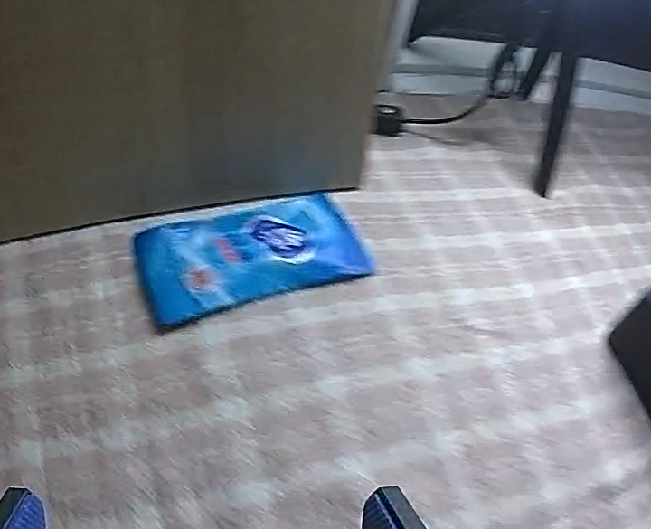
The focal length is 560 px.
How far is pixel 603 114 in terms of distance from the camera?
494 mm

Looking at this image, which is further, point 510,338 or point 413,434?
point 510,338

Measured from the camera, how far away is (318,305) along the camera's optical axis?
0.278 metres

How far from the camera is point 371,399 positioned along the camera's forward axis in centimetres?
25.1

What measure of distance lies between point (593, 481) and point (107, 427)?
238 millimetres

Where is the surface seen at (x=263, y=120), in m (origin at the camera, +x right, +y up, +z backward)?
(-0.032, 0.080, -0.304)

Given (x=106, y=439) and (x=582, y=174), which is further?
(x=582, y=174)

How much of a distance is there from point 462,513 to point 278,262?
154 millimetres

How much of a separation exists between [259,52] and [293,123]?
0.047 metres

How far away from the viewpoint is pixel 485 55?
0.471m

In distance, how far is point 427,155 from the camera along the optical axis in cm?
37.7

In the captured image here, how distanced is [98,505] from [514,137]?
38.4 cm

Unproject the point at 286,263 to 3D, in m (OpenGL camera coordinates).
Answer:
(-0.020, 0.000, -0.291)

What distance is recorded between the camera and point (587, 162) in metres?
0.426

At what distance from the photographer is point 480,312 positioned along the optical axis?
0.978 feet

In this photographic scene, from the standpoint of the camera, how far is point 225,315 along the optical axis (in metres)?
0.263

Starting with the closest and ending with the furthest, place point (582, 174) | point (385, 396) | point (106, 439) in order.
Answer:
point (106, 439)
point (385, 396)
point (582, 174)

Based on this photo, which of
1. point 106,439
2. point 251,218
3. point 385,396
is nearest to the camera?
point 106,439

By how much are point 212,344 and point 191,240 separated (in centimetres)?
6.5

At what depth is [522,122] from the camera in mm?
437

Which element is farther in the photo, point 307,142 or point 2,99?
point 307,142

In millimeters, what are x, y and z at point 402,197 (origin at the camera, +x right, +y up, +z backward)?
(48, 41, -343)

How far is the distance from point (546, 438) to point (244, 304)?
0.167 metres
